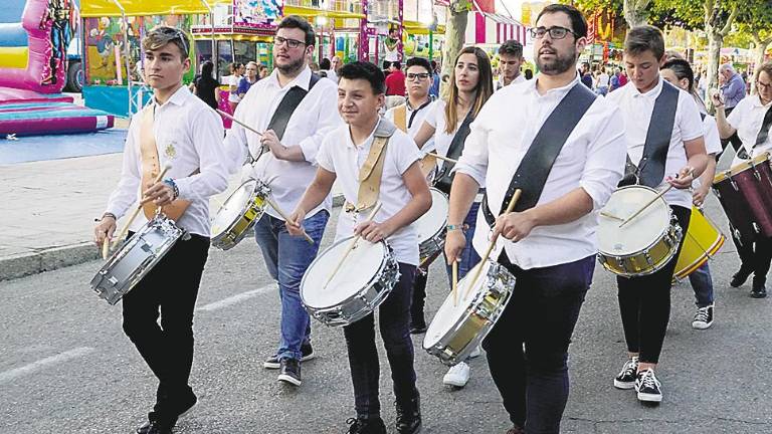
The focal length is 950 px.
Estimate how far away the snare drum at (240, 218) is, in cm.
466.4
